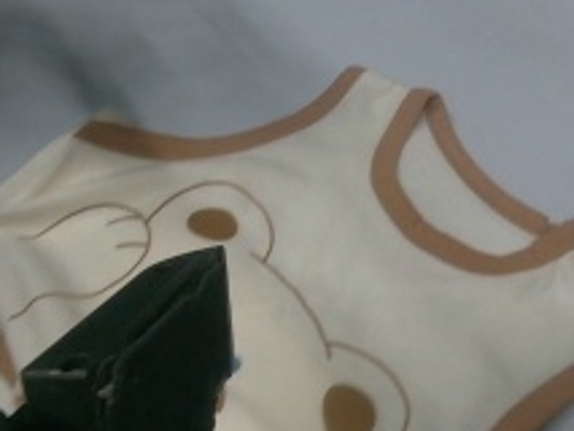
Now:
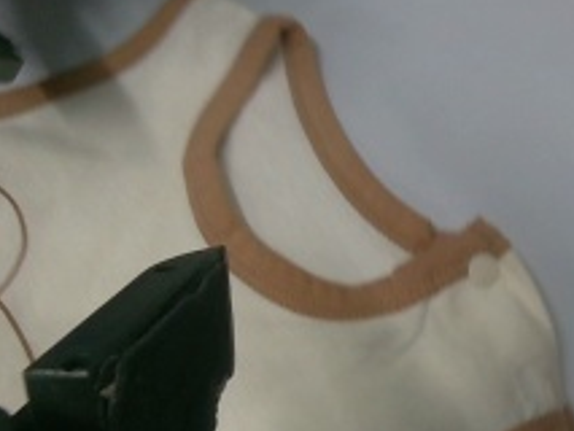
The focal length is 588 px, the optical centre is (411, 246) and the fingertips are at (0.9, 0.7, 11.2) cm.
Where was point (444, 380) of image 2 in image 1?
[572, 305]
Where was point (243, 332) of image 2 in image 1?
[433, 285]
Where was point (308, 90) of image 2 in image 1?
[447, 138]
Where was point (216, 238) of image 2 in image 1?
[407, 228]
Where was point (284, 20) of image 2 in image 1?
[429, 92]
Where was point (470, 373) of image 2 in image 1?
out of view
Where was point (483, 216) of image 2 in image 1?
out of view
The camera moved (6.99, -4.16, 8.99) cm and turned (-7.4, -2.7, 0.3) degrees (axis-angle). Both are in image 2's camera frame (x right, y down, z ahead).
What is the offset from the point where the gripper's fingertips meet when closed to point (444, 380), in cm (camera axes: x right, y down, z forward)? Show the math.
Match in image 1: (572, 305)
Lens distortion: small
Corrected for the turn = (572, 305) rotated by (7.4, 2.7, -0.3) degrees = (602, 228)
Shift in x = 602 - 444 = 158 px
Pixels from centre = 602 - 411 = 191 px
Depth = (focal length * move right - pixels from centre * move ahead) / shift = (588 * 6.99 - 191 * 8.99) / 158 = (4110.12 - 1717.09) / 158 = 2393.03 / 158 = 15.1 cm
Right of the camera = (x - centre x) * depth / focal length = (444 - 411) * 15.1 / 588 = 0.8 cm
Down from the camera = (y - centre y) * depth / focal length = (380 - 246) * 15.1 / 588 = 3.4 cm
From the fingertips = (right, down, depth) - fingertips = (0.8, 3.4, 15.1) - (0.9, 0.7, 11.2) = (-0.1, 2.7, 3.9) cm
Between the fingers? no
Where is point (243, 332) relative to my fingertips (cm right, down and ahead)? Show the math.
Match in image 1: (433, 285)
Lens distortion: small
Corrected for the turn = (433, 285) rotated by (7.4, 2.7, -0.3) degrees = (461, 209)
Shift in x = 461 - 243 = 218 px
Pixels from centre = 461 - 411 = 50 px
Depth = (focal length * move right - pixels from centre * move ahead) / shift = (588 * 6.99 - 50 * 8.99) / 218 = (4110.12 - 449.5) / 218 = 3660.62 / 218 = 16.8 cm
Right of the camera = (x - centre x) * depth / focal length = (243 - 411) * 16.8 / 588 = -4.8 cm
Down from the camera = (y - centre y) * depth / focal length = (332 - 246) * 16.8 / 588 = 2.5 cm
From the fingertips = (right, down, depth) - fingertips = (-4.8, 2.5, 16.8) - (0.9, 0.7, 11.2) = (-5.7, 1.8, 5.6) cm
Between the fingers? no
